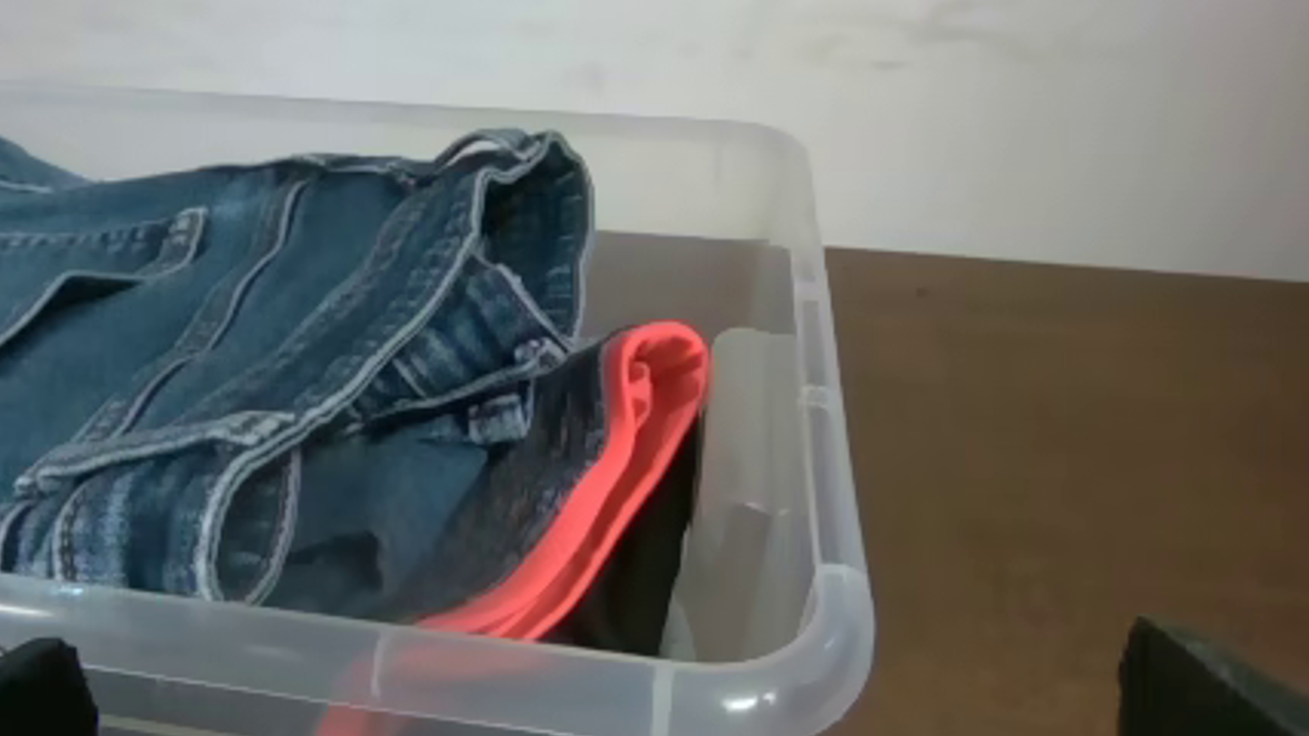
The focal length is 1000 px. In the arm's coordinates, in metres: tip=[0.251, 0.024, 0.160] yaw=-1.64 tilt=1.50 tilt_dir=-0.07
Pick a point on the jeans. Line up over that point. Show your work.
Jeans: pixel (53, 363)
Spot straight below the gripper: below the picture
Offset right in the picture ≈ -0.135 m
Offset up in the picture ≈ 0.159 m
Picture right, in the arm's axes = (cos(yaw), sin(yaw)) = (cos(-1.64), sin(-1.64)) = (-0.069, -0.998)
Picture up, in the arm's axes = (-sin(yaw), cos(yaw)) = (0.998, -0.069)
Move = offset right × picture right + offset up × picture up = -0.135 × (-0.069, -0.998) + 0.159 × (0.998, -0.069) = (0.168, 0.124) m
New position = tip + move = (0.251, 0.024) + (0.168, 0.124) = (0.419, 0.148) m
Length of the move = √(0.168² + 0.124²) = 0.209 m
Lined up to begin with (within 0.02 m)? 0.209 ≥ 0.02, so no
